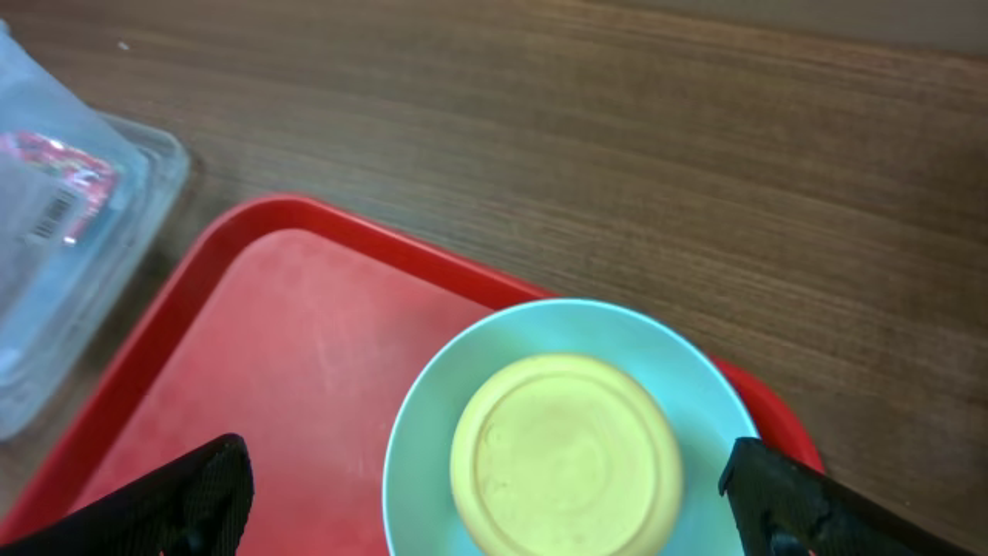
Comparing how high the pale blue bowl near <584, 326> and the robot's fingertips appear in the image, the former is higher.
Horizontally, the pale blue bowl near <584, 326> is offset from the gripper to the right.
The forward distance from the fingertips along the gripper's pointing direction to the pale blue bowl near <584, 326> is 8.1 centimeters.
